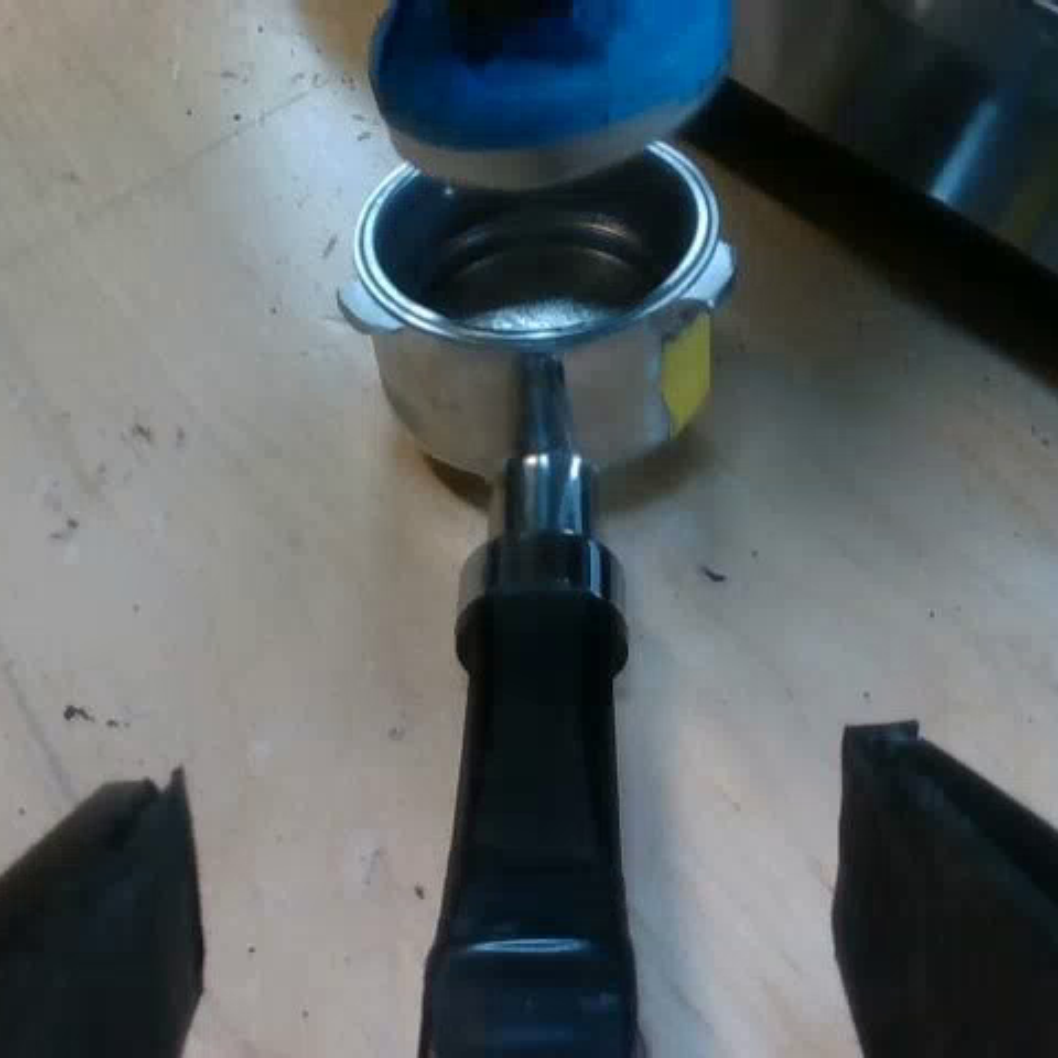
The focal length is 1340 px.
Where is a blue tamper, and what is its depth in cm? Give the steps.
Pixel: (545, 80)
Opposite edges: (375, 94), (710, 94)
Size in the image = 710 - 375 = 335 px
True size ≈ 4.4 cm
Distance from the camera = focal length * true size / size in the image = 1340 * 4.4 / 335 = 17.6 cm
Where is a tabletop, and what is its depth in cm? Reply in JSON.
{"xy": [27, 331], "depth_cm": 25.9}
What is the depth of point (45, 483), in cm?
23.8
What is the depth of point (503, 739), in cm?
17.8
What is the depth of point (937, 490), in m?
0.238
